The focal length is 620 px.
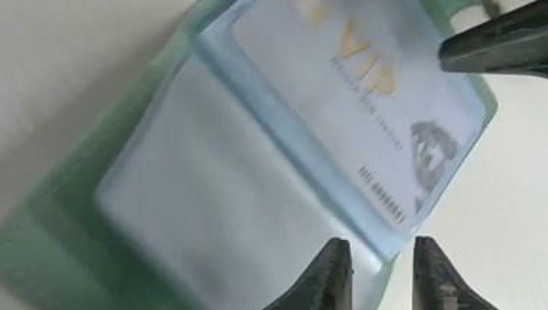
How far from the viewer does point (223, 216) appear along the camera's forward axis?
17.6 cm

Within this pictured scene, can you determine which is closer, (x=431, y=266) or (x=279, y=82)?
(x=431, y=266)

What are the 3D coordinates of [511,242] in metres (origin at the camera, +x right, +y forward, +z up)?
(0.098, 0.242, -0.036)

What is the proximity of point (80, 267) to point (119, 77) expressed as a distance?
0.158ft

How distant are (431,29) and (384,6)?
0.023m

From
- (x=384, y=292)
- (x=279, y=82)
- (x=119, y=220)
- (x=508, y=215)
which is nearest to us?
(x=119, y=220)

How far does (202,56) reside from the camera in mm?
169

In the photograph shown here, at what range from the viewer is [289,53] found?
0.178 metres

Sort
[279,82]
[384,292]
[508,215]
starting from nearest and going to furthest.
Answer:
[279,82] < [384,292] < [508,215]

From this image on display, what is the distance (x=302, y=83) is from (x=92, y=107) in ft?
0.184

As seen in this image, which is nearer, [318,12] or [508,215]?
[318,12]

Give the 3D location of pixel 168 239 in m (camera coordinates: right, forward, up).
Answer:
(-0.026, 0.165, -0.022)

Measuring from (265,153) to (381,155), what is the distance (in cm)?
3.8

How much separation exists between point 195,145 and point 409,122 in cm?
7.1

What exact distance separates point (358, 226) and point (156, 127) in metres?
0.070

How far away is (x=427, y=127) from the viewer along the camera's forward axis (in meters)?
0.204

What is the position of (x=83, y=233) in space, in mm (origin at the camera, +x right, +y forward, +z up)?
(-45, 160, -19)

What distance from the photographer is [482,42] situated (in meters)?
0.160

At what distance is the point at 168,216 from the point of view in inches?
6.53

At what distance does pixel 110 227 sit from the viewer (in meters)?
0.161

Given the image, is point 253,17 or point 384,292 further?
point 384,292

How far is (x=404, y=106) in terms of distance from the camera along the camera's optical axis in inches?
7.80

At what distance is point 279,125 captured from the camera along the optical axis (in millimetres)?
179
